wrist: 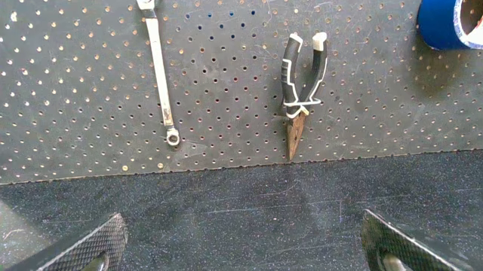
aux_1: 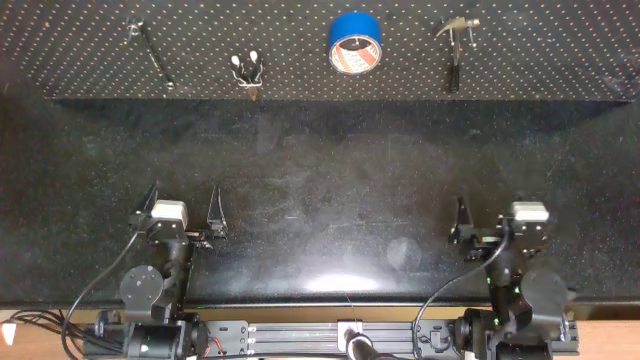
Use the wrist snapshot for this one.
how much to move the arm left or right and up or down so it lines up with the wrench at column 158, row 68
0.114m to the left, 0.014m up
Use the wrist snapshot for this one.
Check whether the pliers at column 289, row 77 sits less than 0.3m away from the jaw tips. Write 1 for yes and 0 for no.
1
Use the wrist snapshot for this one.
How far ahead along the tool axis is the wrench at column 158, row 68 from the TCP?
0.236m
